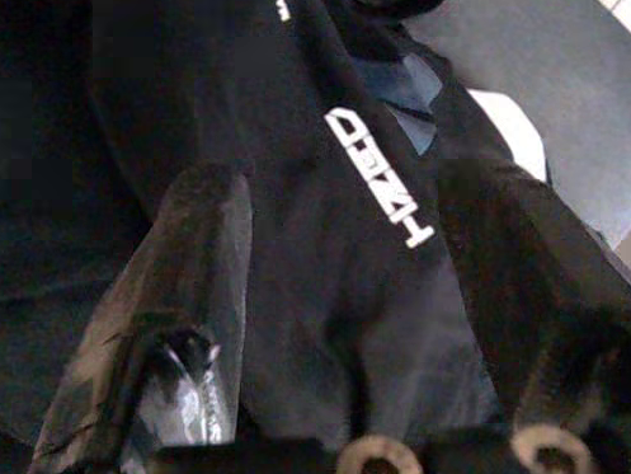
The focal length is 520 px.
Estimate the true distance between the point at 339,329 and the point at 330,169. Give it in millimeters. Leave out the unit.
79
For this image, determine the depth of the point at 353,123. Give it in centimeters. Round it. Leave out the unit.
26
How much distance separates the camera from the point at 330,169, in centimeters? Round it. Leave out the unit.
26
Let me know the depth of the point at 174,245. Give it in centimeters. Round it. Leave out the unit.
7
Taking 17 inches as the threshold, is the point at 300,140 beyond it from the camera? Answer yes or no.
no
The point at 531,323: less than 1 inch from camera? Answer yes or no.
no
